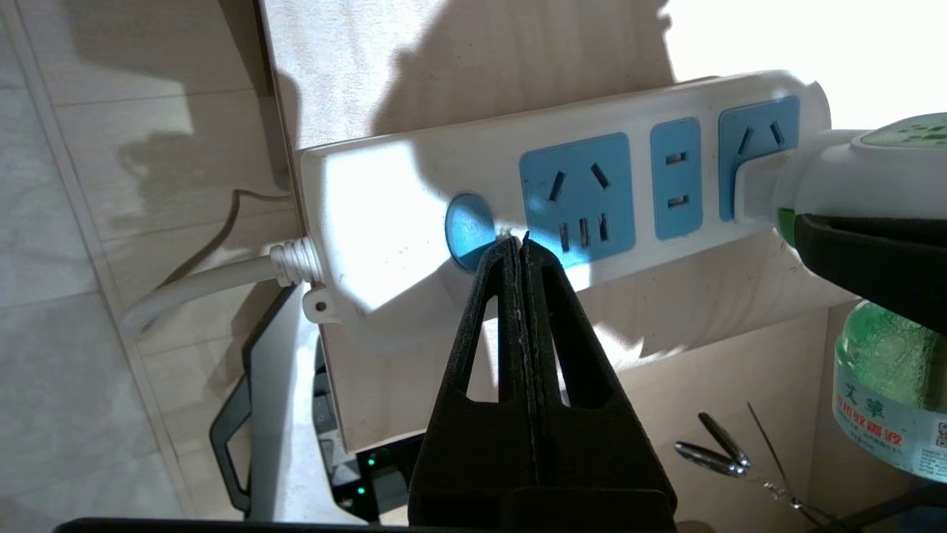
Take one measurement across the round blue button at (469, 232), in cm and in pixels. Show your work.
Physical size ≈ 1.4 cm
Endpoints: (445, 239), (495, 226)
Size in pixels = √((495 - 445)² + (239 - 226)²) = 52 px
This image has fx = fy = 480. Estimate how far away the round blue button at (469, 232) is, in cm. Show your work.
Depth = focal length · physical size / size in pixels = 480 · 1.4 / 52 = 12.9 cm
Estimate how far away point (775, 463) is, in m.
1.627
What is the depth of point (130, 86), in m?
0.730
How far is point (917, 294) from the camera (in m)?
0.095
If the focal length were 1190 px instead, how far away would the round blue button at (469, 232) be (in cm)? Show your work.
Depth = focal length · physical size / size in pixels = 1190 · 1.4 / 52 = 32.0 cm
